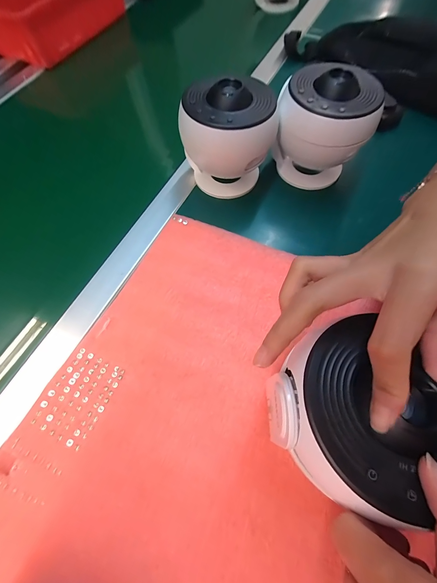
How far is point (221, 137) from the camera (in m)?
0.263
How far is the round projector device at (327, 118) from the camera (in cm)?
32.5
